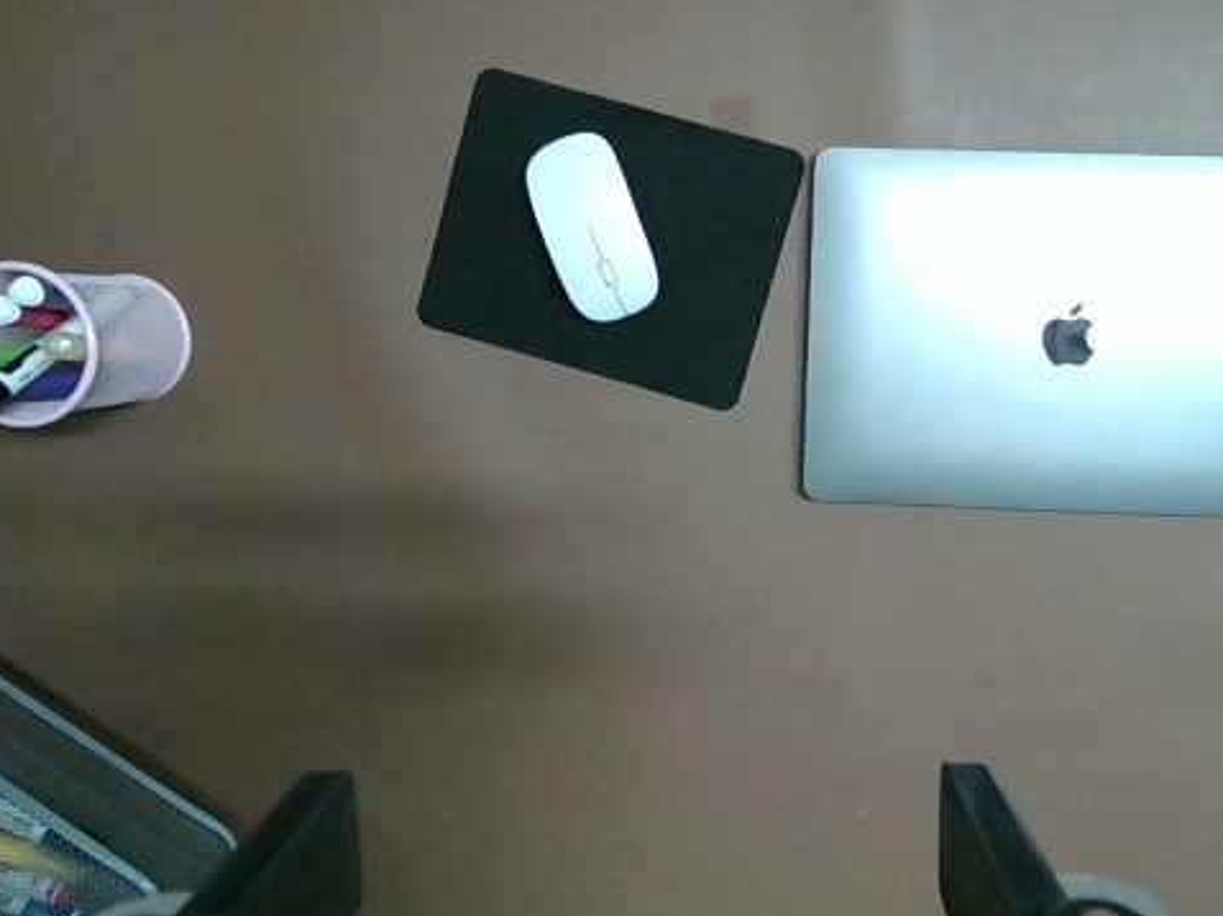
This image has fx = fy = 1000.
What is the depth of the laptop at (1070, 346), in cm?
59.0
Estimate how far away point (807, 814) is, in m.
0.631
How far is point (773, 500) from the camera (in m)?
0.614
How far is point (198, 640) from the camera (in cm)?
65.0
